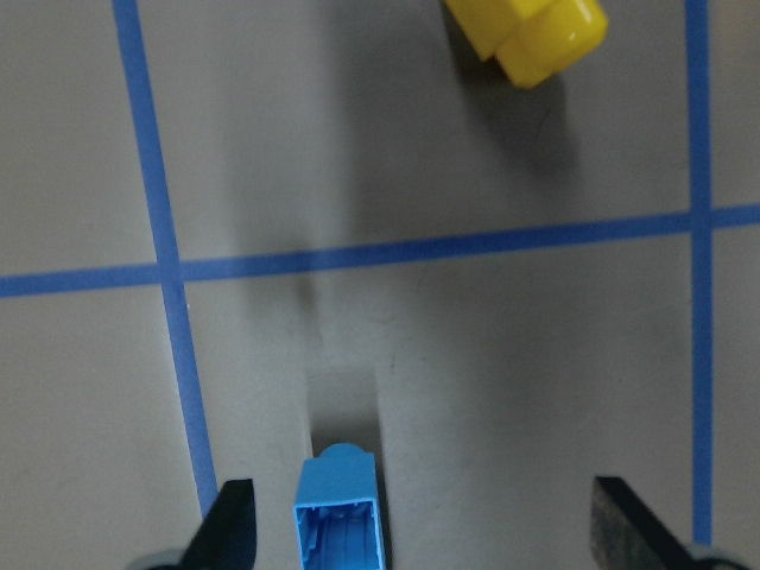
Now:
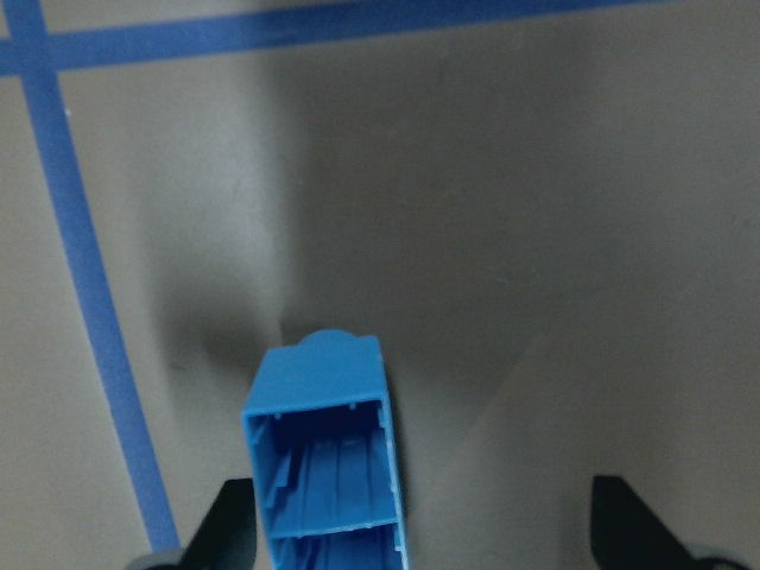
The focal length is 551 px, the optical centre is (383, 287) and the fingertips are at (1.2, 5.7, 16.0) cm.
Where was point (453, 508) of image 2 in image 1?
[423, 565]
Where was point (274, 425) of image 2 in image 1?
[310, 512]
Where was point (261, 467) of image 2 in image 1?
[302, 537]
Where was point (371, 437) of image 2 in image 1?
[366, 519]
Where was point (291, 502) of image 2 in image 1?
[318, 558]
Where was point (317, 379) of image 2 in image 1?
[334, 482]
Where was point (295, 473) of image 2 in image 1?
[320, 539]
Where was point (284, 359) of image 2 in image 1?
[315, 467]
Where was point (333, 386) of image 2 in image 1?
[343, 488]
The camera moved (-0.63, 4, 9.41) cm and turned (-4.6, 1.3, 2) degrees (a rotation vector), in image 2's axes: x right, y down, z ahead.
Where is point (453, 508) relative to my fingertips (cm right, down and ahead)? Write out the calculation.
Same point in image 1: (423, 565)
Lens distortion: small
Corrected for the turn = (423, 565) rotated by (4.6, -1.3, -2) degrees = (418, 510)
Shift in x = 418 - 453 = -35 px
Pixels from centre = 418 - 383 = 35 px
Depth = (focal length * move right - pixels from centre * move ahead) / shift = (551 * (-0.63) - 35 * 9.41) / (-35) = (-347.13 - 329.35) / (-35) = -676.48 / (-35) = 19.3 cm
Right of the camera = (x - centre x) * depth / focal length = (453 - 383) * 19.3 / 551 = 2.5 cm
Down from the camera = (y - centre y) * depth / focal length = (508 - 287) * 19.3 / 551 = 7.7 cm
Offset = (right, down, depth) - fingertips = (2.5, 7.7, 19.3) - (1.2, 5.7, 16.0) = (1.3, 2.0, 3.3) cm
Would the fingertips close on that exact spot? no
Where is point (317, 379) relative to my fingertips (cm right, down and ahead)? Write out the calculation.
Same point in image 1: (334, 482)
Lens distortion: small
Corrected for the turn = (334, 482) rotated by (4.6, -1.3, -2) degrees = (329, 436)
Shift in y = 436 - 379 = 57 px
Pixels from centre = 436 - 287 = 149 px
Depth = (focal length * move down - pixels from centre * move ahead) / shift = (551 * 4 - 149 * 9.41) / 57 = (2204 - 1402.09) / 57 = 801.91 / 57 = 14.1 cm
Right of the camera = (x - centre x) * depth / focal length = (317 - 383) * 14.1 / 551 = -1.7 cm
Down from the camera = (y - centre y) * depth / focal length = (379 - 287) * 14.1 / 551 = 2.4 cm
Offset = (right, down, depth) - fingertips = (-1.7, 2.4, 14.1) - (1.2, 5.7, 16.0) = (-2.9, -3.3, -1.9) cm
Would the fingertips close on that exact spot? no
